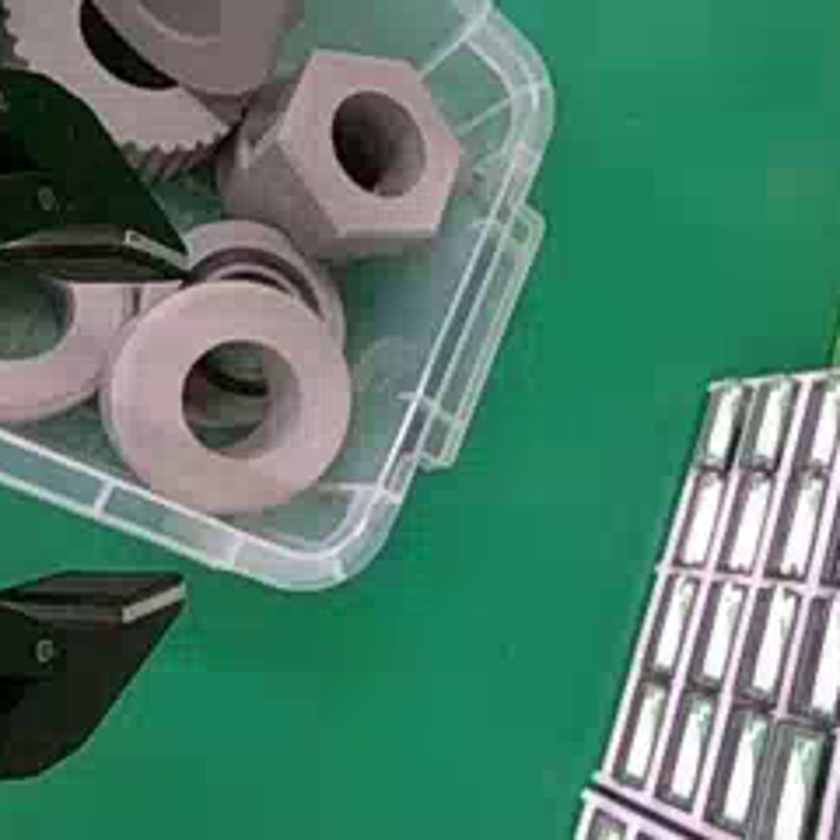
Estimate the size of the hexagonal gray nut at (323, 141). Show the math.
Actual size ≈ 10.2 cm
Edges: (255, 106), (445, 205)
Size in the image = √((445 - 255)² + (205 - 106)²) = 214 px
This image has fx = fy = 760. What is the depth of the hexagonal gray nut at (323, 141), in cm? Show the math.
Depth = focal length · actual size / size in the image = 760 · 10.2 / 214 = 36.2 cm
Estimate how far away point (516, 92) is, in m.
0.375
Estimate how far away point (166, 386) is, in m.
0.297
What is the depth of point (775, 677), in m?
0.475
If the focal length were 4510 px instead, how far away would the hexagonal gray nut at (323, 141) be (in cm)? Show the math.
Depth = focal length · actual size / size in the image = 4510 · 10.2 / 214 = 215.0 cm
